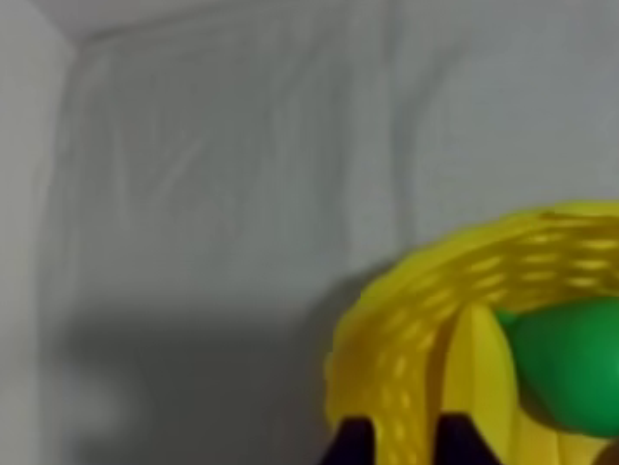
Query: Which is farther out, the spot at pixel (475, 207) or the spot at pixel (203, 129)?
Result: The spot at pixel (203, 129).
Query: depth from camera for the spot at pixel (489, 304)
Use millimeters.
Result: 304 millimetres.
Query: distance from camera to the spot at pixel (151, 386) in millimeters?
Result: 391 millimetres.
